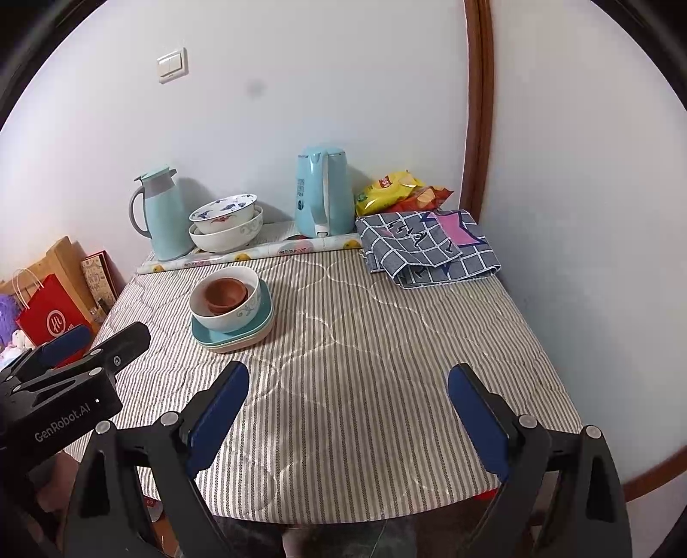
**Question:** Compute the depth of the folded checked cloth seen at (x=424, y=247) in camera coordinates. No need to be exact. Spell it out.
**Answer:** fifty-two centimetres

**Question:** Compute the depth of the spot at pixel (x=540, y=295) in camera coordinates. No need to be exact. Spell it out.
**Answer:** forty-nine centimetres

**Question:** Compute the depth of the striped tabletop seen at (x=343, y=386) in camera coordinates. No need to be exact. Spell it out.
**Answer:** thirty-three centimetres

**Question:** Compute the depth of the spot at pixel (x=277, y=346) in camera coordinates. No need to be exact. Spell it out.
**Answer:** thirty-nine centimetres

